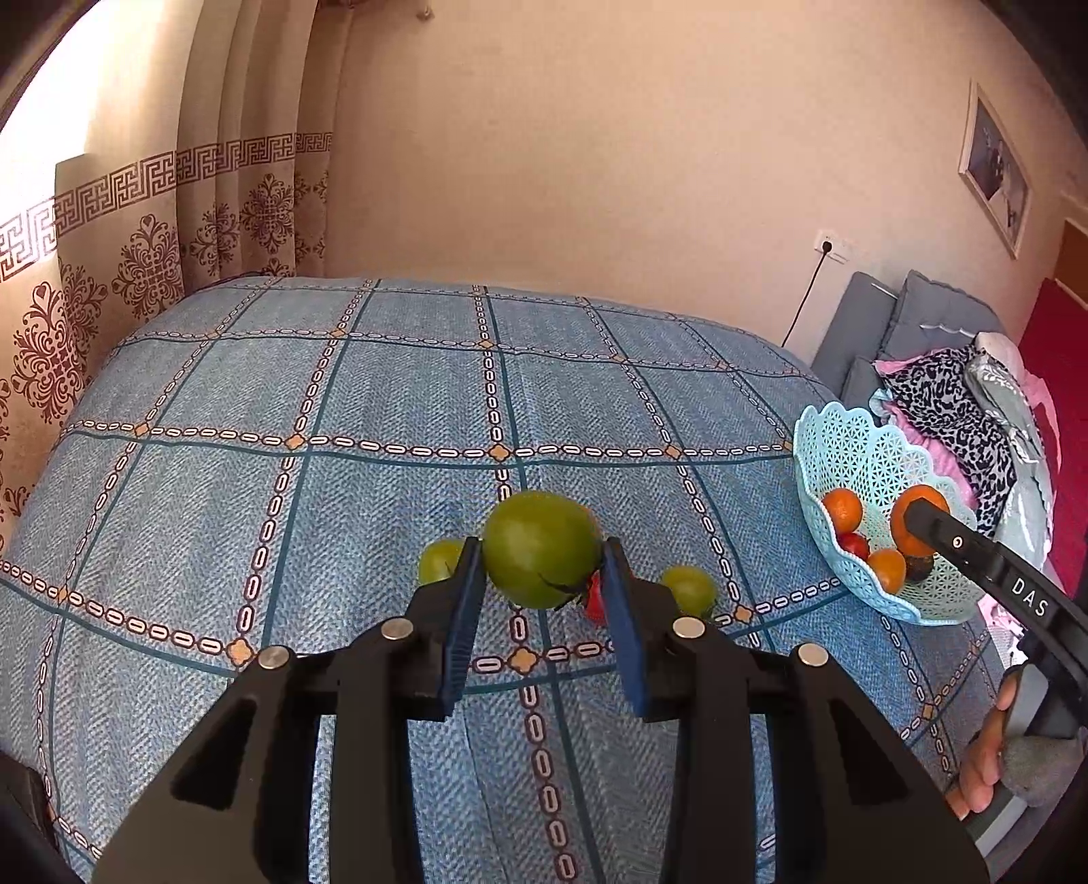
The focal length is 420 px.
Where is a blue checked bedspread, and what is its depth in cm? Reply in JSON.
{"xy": [262, 462], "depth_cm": 20.9}
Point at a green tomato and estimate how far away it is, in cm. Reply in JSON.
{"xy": [440, 557], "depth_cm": 17.4}
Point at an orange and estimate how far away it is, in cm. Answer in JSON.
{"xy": [844, 508], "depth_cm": 23.5}
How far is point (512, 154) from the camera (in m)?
0.86
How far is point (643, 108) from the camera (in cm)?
79.7
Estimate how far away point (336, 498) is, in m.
0.21
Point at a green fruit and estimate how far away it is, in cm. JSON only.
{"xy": [542, 541], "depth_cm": 10.9}
